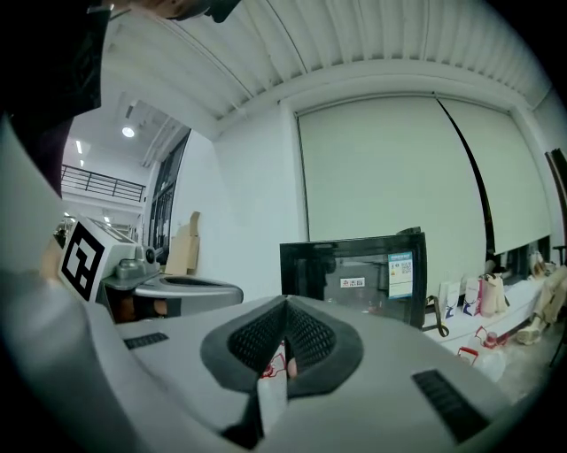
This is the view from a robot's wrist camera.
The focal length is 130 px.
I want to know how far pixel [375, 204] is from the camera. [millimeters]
The camera is 951 millimeters from pixel [375, 204].

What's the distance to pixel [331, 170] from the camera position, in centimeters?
111.8 centimeters, roughly.

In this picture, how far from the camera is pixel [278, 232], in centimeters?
About 106.3 centimeters.

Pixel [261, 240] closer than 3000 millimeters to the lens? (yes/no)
Yes

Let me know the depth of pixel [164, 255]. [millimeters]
That's 1971 millimeters.

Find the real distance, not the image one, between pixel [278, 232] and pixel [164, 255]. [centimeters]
About 244.8 centimeters.

